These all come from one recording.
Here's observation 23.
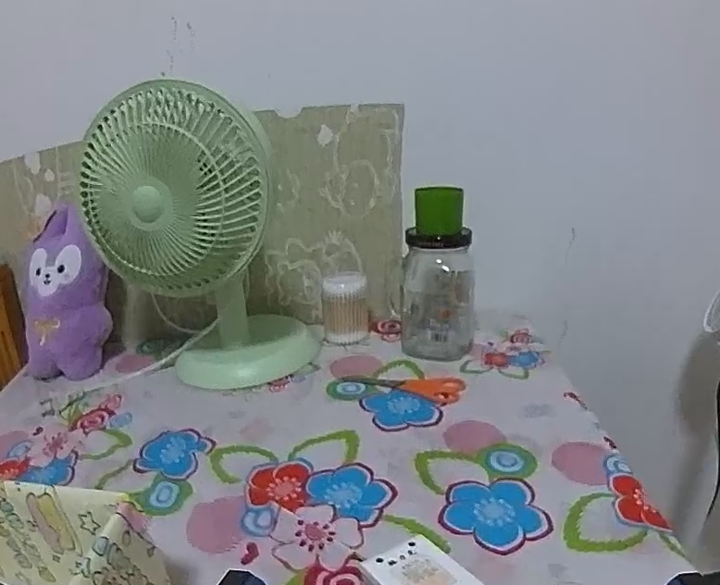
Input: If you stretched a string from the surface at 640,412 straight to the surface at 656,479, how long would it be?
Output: It comes to 15.5 centimeters.
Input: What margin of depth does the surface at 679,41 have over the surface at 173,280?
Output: 8.3 centimeters, approximately.
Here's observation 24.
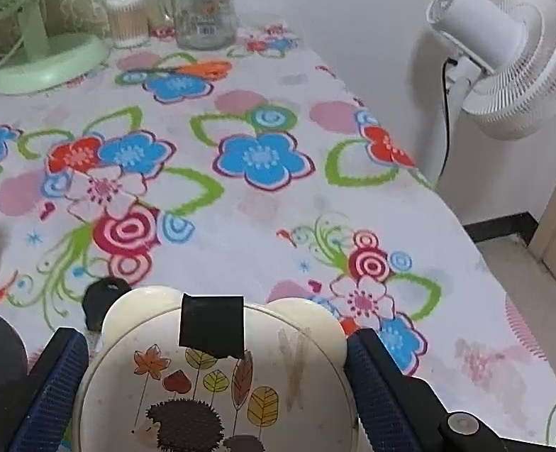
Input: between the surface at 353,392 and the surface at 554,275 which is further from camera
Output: The surface at 554,275 is the farther one.
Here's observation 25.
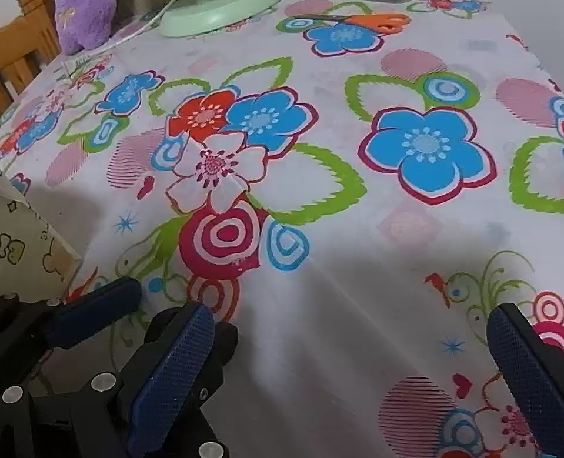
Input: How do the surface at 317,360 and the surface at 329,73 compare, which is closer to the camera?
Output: The closer one is the surface at 317,360.
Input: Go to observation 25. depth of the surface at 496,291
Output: It's about 13.8 centimeters away.
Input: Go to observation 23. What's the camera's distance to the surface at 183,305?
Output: Somewhere near 75.9 centimeters.
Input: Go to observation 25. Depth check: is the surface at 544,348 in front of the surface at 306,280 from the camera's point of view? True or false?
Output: true
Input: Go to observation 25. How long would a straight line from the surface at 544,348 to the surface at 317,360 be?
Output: Best guess: 8.9 centimeters.
